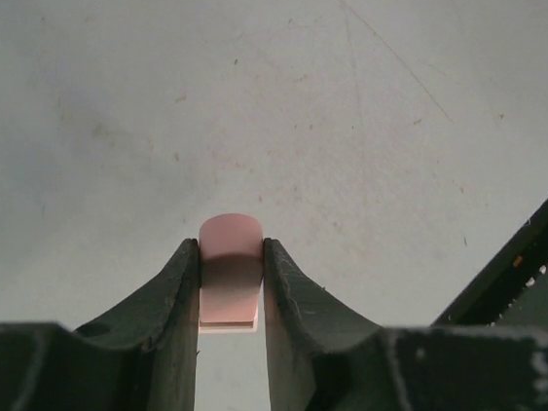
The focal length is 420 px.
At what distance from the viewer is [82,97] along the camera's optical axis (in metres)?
0.255

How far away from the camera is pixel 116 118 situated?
0.854ft

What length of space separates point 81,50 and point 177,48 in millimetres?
61

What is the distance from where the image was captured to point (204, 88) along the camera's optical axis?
26.9 centimetres

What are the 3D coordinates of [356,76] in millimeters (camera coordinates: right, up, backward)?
(55, 88, -287)

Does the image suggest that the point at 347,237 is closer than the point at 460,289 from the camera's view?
Yes

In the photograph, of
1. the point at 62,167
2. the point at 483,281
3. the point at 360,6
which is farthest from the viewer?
the point at 483,281

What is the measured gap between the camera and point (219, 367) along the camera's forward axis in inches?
11.57

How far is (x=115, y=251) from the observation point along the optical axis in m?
0.270

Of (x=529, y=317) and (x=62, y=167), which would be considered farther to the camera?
(x=529, y=317)

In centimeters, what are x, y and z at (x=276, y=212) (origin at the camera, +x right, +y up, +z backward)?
(0.1, -0.5, -28.8)

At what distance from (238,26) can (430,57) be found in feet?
0.440

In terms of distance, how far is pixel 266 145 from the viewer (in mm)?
281

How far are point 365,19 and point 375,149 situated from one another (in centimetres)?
8.7

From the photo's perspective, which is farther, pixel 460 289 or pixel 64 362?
pixel 460 289

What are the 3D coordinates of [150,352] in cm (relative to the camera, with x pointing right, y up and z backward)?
(-1.7, -2.0, -5.6)

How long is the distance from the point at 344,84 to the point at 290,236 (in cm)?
10.9

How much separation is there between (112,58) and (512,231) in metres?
0.307

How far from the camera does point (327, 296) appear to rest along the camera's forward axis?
0.307ft

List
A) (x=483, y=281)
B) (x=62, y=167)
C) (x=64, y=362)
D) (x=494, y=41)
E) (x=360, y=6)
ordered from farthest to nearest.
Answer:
1. (x=483, y=281)
2. (x=494, y=41)
3. (x=360, y=6)
4. (x=62, y=167)
5. (x=64, y=362)

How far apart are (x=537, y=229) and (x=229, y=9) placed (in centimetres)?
27.8

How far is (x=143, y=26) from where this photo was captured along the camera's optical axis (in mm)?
257

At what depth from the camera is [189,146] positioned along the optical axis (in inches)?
10.68
